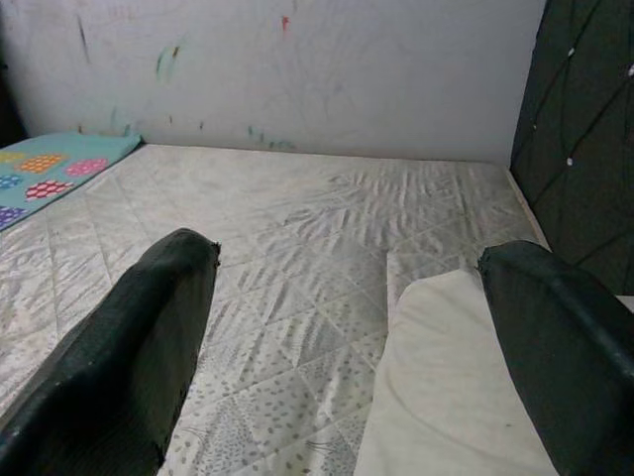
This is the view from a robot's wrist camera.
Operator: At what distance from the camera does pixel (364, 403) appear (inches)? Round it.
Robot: About 21 in from the camera.
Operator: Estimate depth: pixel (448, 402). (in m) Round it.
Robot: It's 0.36 m away.
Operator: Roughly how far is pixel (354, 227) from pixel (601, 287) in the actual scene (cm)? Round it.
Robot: About 81 cm, straight-line.
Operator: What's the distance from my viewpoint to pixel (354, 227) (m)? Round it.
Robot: Depth: 0.88 m.
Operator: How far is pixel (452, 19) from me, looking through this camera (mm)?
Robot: Somewhere near 1018 mm.
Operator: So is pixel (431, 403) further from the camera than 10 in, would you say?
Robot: Yes.
